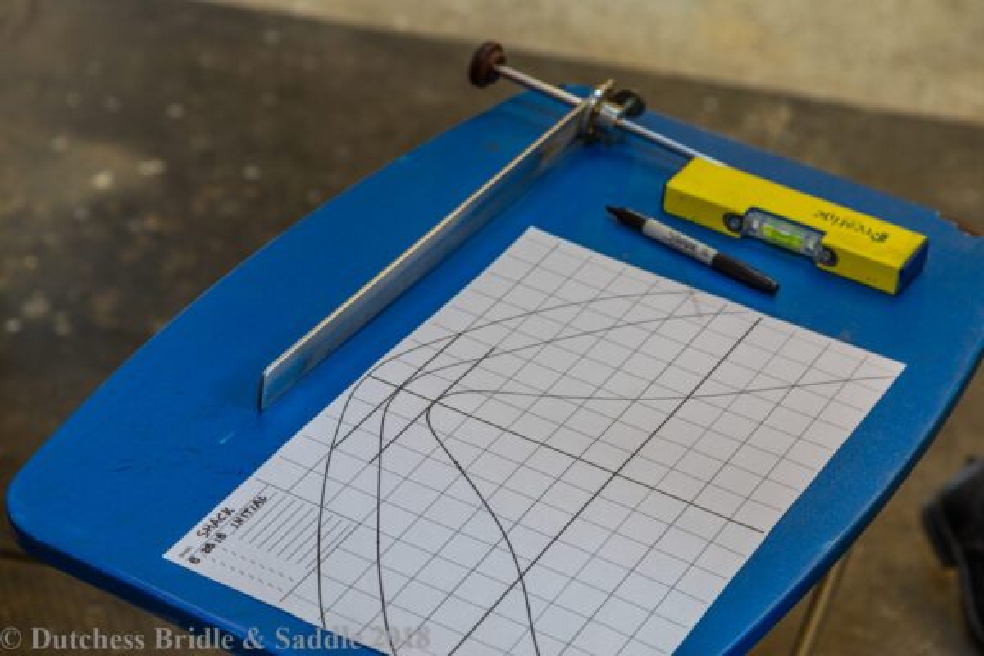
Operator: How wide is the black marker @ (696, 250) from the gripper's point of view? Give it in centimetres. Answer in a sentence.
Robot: In reality, the black marker @ (696, 250) is 1.2cm wide.
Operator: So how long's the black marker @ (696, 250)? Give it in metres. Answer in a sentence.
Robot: Tip to tip, the black marker @ (696, 250) measures about 0.131m.
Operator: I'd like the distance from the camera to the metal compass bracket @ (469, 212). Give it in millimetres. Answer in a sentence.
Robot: The metal compass bracket @ (469, 212) is at a depth of 1635mm.
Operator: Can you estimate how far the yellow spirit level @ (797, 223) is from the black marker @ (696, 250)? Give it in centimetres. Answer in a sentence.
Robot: Going straight from the black marker @ (696, 250) to the yellow spirit level @ (797, 223) covers 7.3cm.
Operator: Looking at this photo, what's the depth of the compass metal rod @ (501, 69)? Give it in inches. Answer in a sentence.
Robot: Seen from the camera, the compass metal rod @ (501, 69) lies at a depth of 70.1in.
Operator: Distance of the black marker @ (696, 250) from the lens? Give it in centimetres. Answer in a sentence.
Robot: The black marker @ (696, 250) has a depth from the camera of 164.1cm.
